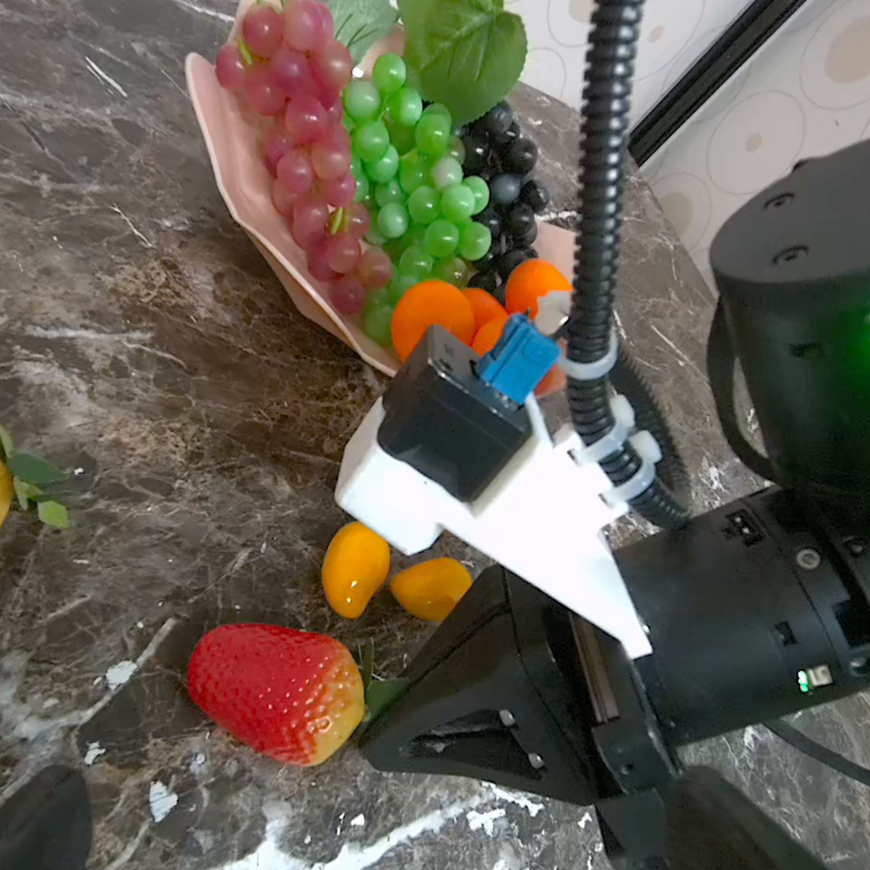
Which way does the red strawberry located at (274, 682) need to move relative to the camera to reach the orange fruit located at (434, 304), farther or closer?
farther
To get the red strawberry located at (274, 682) over to the orange fruit located at (434, 304), would it have to go right or left in the image?
right
